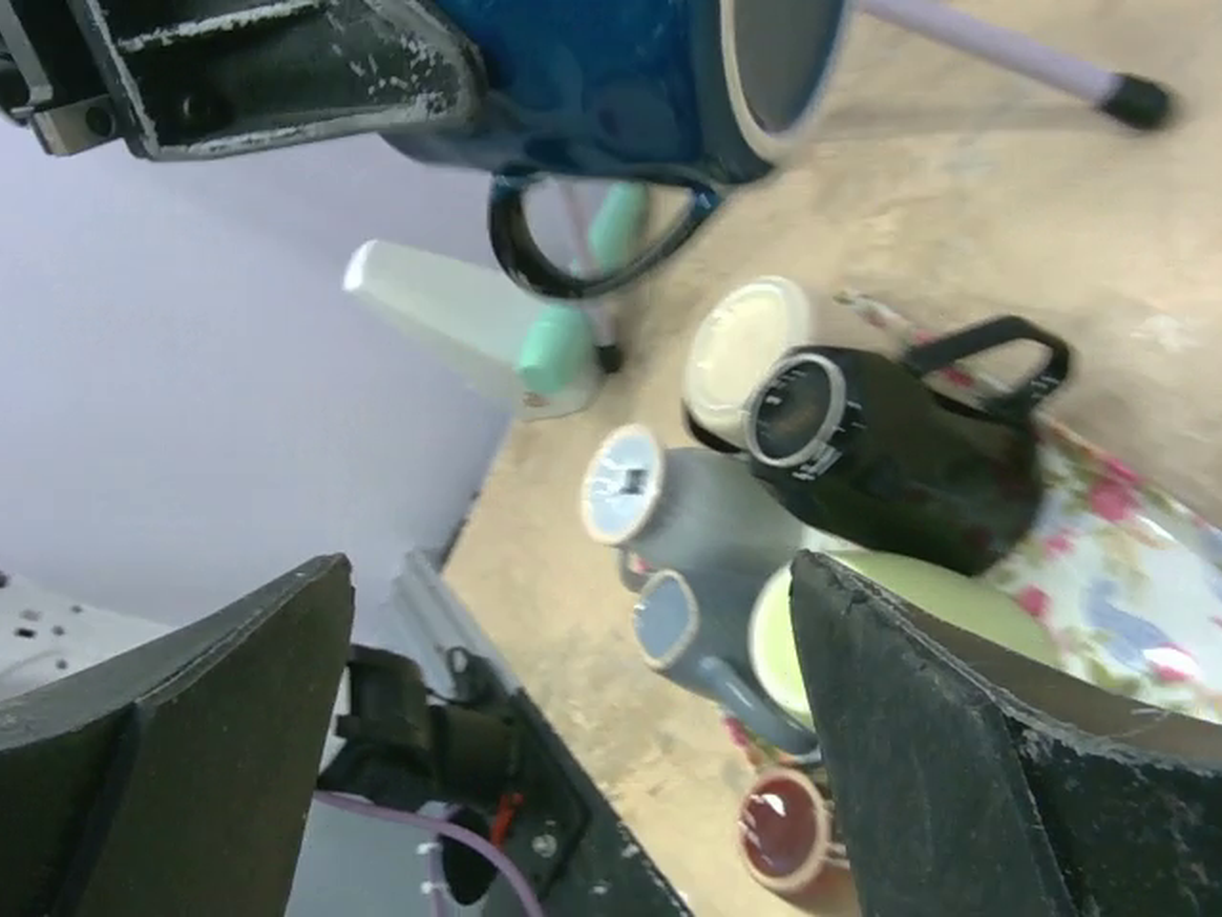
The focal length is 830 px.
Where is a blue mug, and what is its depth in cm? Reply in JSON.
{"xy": [644, 90], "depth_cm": 14.0}
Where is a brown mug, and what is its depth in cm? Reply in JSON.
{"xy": [791, 845], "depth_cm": 29.1}
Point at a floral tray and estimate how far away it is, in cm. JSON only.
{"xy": [1179, 621], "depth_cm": 29.5}
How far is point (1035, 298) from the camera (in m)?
0.384
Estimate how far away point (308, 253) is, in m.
0.694
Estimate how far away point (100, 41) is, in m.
0.166
